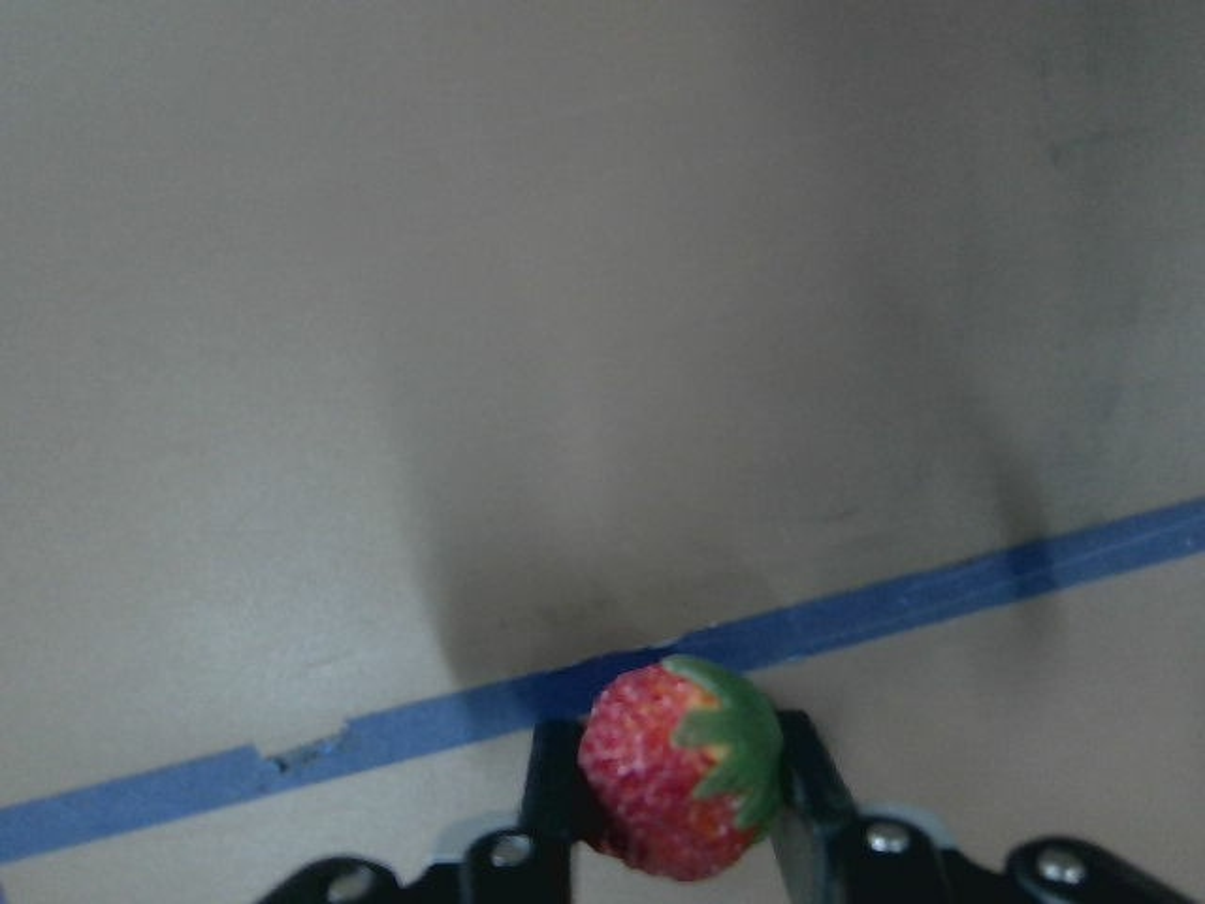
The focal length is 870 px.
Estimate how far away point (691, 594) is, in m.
0.150
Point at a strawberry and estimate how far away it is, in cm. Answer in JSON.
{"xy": [680, 754], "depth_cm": 13.4}
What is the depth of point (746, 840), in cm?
13.7
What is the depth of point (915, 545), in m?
0.151
